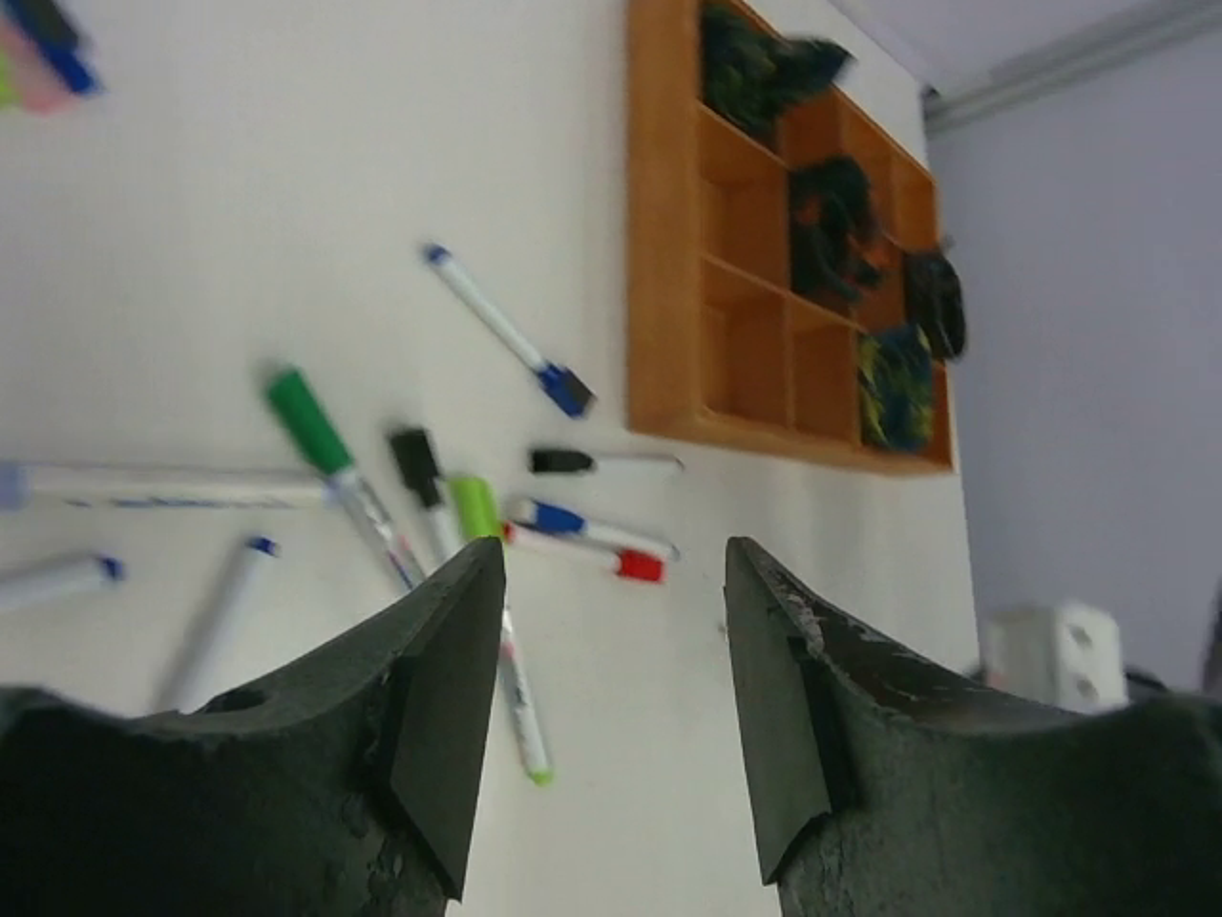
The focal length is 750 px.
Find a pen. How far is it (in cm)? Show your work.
Location: (566, 390)
Edges: (425, 249), (587, 411)
Apparent span = √((587 - 425)² + (411 - 249)²) = 229 px
Actual span ≈ 10.4 cm
Depth = focal length × actual span / apparent span = 750 × 10.4 / 229 = 34.1 cm
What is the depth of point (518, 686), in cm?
32.0
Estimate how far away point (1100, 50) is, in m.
0.702
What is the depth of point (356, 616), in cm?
27.9
